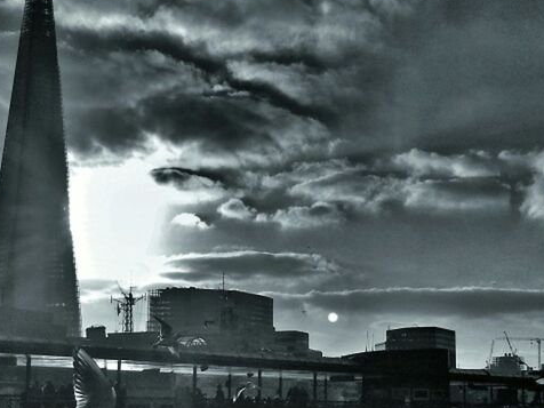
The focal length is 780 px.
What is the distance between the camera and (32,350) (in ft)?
150

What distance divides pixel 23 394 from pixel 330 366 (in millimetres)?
27787

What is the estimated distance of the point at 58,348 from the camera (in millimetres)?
46950

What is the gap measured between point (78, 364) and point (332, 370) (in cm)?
4472

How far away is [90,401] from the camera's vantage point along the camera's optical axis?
1011 inches

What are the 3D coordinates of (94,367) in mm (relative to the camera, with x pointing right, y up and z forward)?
(-5738, -5304, 24613)

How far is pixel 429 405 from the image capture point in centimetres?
7770

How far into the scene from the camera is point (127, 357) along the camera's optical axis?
49.2 m

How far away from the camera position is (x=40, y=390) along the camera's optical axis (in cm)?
5412

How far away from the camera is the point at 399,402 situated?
75863mm

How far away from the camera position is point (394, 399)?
8012cm

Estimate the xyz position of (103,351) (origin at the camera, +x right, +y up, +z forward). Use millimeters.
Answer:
(-10760, -9460, 48751)

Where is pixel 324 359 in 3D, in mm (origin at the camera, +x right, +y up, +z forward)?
(5079, -15350, 76771)

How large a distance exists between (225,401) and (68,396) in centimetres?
1183

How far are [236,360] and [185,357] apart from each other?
567 centimetres
